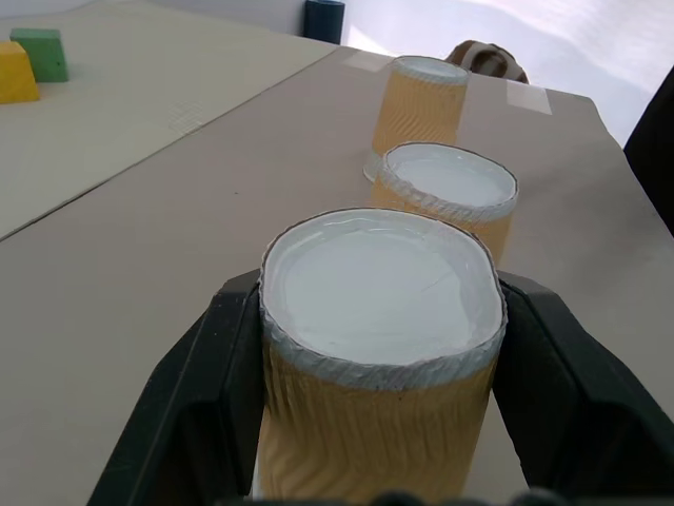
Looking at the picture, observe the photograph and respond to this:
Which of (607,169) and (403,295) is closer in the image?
(403,295)

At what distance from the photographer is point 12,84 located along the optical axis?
337mm

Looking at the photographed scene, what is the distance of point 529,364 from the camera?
2.84 inches

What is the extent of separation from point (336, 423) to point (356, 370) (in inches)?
0.48

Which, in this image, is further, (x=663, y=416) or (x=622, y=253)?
(x=622, y=253)

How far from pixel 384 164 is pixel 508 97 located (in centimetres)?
50.2

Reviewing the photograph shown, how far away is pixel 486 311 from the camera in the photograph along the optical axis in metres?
0.08

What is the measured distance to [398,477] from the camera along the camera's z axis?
0.252 feet

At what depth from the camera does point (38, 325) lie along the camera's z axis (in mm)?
172

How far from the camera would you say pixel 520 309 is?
7.7 centimetres

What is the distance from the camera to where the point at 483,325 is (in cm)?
7.6

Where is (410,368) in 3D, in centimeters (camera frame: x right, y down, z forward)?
(1.2, 1.8, 6.6)

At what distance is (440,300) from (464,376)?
1.7 centimetres

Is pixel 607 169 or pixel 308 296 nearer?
pixel 308 296

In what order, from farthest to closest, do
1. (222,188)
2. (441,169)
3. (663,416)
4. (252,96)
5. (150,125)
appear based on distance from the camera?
(252,96)
(150,125)
(222,188)
(441,169)
(663,416)

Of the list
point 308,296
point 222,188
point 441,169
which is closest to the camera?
point 308,296

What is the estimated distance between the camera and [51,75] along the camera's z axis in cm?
38.8

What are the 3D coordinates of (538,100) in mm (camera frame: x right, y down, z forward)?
(285, -219, 581)

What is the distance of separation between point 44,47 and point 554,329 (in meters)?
0.48

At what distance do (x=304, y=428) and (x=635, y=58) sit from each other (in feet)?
4.39

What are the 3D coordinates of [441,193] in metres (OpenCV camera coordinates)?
(0.035, -0.021, 0.140)

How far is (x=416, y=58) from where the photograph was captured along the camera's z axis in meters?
0.29
